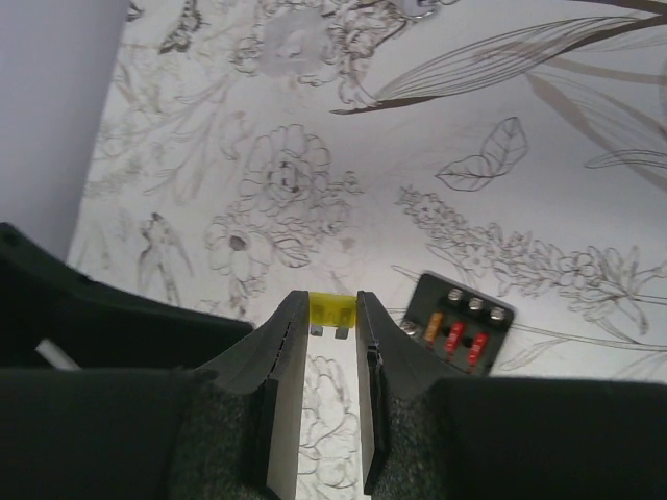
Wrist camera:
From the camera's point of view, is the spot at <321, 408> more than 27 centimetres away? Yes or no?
yes
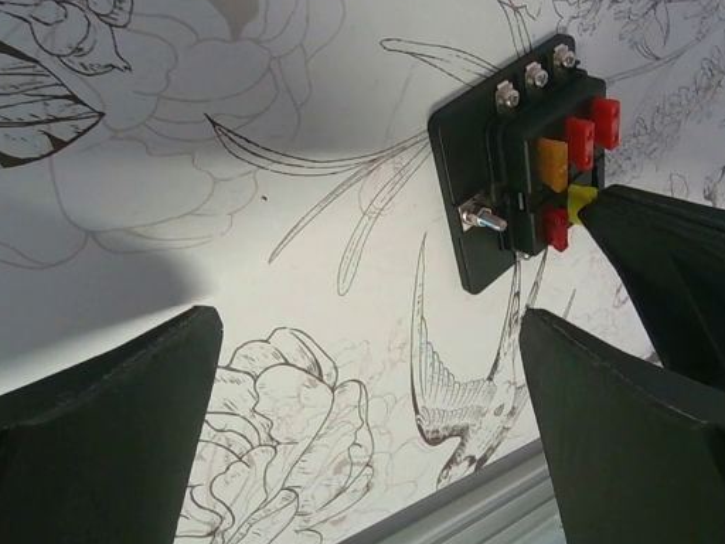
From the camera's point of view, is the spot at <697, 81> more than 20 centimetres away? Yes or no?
yes
